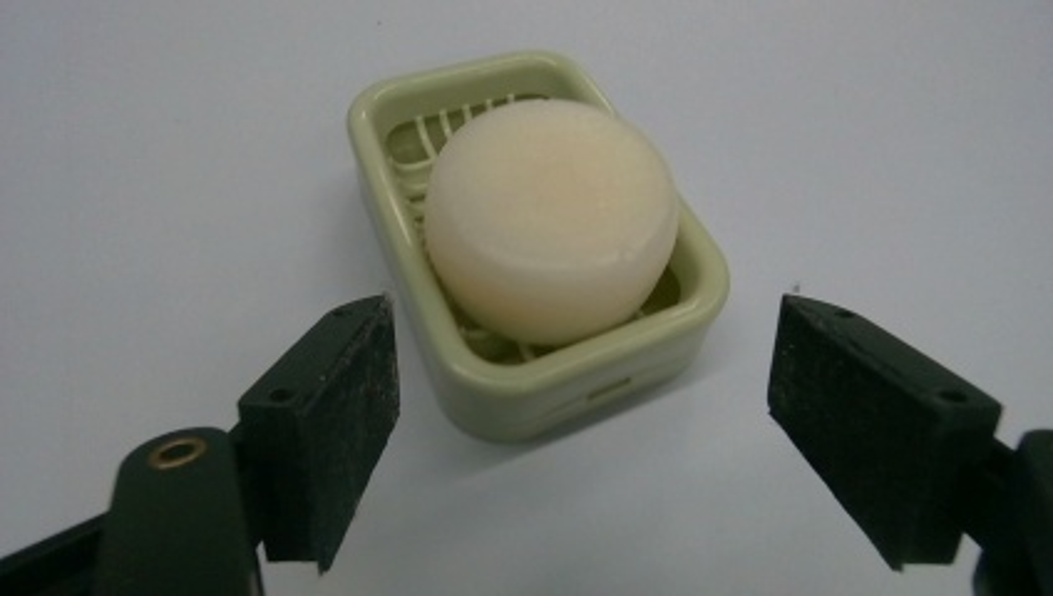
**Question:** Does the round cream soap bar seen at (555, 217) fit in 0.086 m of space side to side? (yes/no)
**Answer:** yes

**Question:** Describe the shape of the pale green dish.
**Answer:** The dish is rectangular with rounded corners.

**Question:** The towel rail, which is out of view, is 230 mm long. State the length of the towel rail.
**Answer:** 230 mm

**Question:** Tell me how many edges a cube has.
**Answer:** A cube has twelve edges.

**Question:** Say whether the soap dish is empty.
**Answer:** No, it isn't empty.

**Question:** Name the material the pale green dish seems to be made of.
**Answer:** It looks like plastic.

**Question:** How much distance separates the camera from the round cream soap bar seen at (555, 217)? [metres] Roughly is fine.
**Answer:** about 0.13 m

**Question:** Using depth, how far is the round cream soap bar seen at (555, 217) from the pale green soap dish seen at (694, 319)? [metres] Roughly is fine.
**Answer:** about 0.04 m

